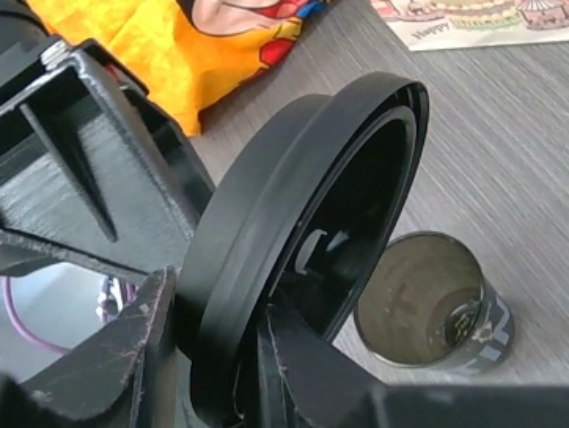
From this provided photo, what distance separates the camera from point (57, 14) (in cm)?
66.8

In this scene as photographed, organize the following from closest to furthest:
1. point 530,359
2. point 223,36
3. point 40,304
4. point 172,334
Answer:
point 172,334, point 530,359, point 223,36, point 40,304

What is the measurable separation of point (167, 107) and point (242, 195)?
25.10 inches

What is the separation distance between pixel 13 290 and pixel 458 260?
740 millimetres

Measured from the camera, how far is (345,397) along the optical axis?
76mm

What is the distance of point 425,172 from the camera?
541mm

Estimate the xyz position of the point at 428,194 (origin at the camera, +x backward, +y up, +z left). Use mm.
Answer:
(-530, 17, -120)

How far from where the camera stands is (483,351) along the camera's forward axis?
39.6cm

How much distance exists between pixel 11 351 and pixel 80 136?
77.5 centimetres

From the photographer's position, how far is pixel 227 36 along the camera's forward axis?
0.677 meters

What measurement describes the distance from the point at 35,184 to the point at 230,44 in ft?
1.714

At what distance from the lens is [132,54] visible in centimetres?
67.9

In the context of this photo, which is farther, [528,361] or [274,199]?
[528,361]

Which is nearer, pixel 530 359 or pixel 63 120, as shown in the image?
pixel 63 120

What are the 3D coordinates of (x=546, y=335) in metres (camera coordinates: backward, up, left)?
(-0.430, -0.082, -0.175)

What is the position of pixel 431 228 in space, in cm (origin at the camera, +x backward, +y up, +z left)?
(-51.5, -1.2, -11.9)

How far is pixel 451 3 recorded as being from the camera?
0.509 m

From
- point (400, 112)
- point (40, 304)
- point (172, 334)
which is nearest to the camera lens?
point (172, 334)

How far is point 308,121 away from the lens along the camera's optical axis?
11.5 centimetres

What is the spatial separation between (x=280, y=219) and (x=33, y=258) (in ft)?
0.579

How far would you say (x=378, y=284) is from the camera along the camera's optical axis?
1.411ft

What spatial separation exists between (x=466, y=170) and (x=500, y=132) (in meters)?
0.040
